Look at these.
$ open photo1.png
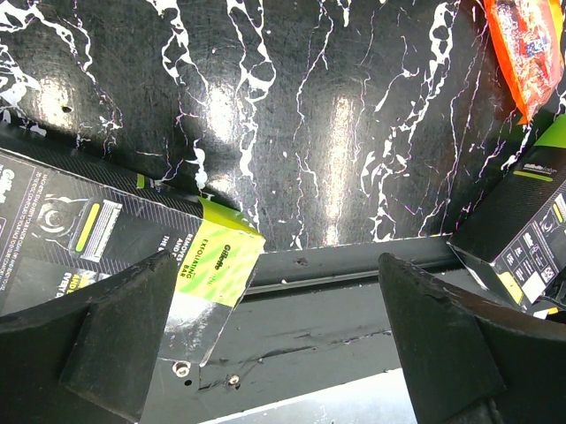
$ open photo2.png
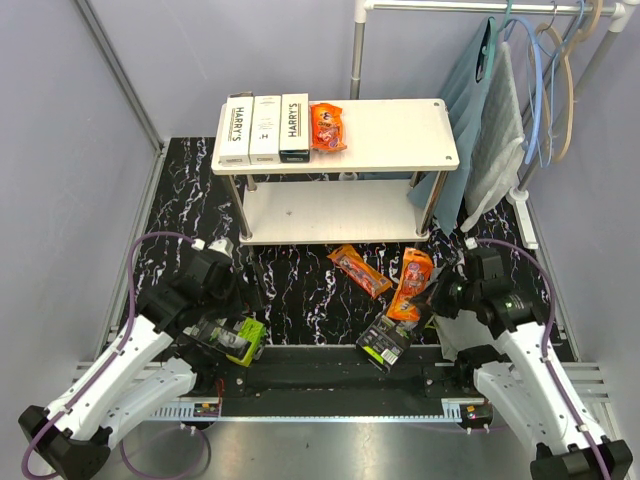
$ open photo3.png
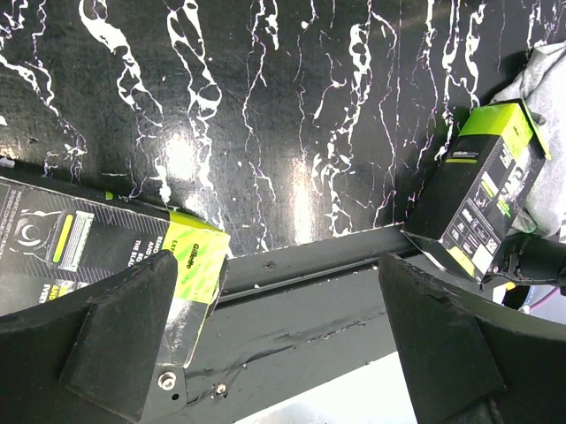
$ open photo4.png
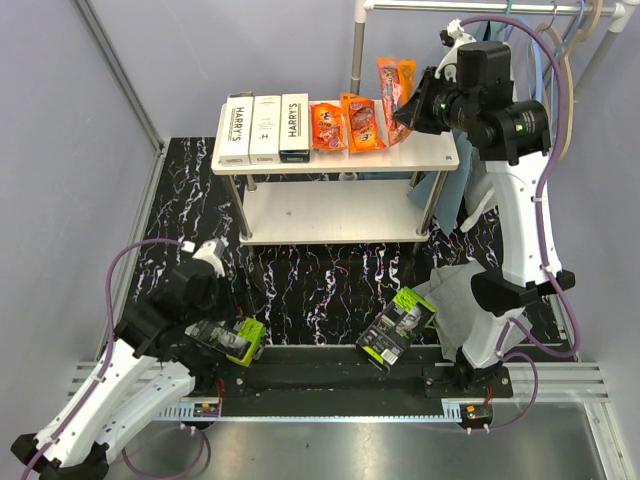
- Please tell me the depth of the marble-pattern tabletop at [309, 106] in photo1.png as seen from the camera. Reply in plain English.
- Roughly 0.256m from the viewpoint.
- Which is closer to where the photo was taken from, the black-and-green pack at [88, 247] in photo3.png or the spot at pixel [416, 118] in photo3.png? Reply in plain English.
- the black-and-green pack at [88, 247] in photo3.png
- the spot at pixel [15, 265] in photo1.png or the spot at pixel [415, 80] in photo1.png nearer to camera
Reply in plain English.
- The spot at pixel [15, 265] in photo1.png is the nearer one.
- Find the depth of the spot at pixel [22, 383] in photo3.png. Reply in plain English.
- About 0.061m.
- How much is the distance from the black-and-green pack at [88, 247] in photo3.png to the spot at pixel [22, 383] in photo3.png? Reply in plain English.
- My estimate is 0.155m.
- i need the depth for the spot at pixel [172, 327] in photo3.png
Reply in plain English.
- The camera is 0.232m from the spot at pixel [172, 327] in photo3.png.
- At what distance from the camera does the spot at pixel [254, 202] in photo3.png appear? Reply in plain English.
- It's 0.302m away.
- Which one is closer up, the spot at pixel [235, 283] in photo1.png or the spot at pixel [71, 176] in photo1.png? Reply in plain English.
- Looks like the spot at pixel [71, 176] in photo1.png.
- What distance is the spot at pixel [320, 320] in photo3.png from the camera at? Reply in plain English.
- 0.358m or so.
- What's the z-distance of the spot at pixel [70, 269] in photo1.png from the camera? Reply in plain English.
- Roughly 0.180m from the viewpoint.
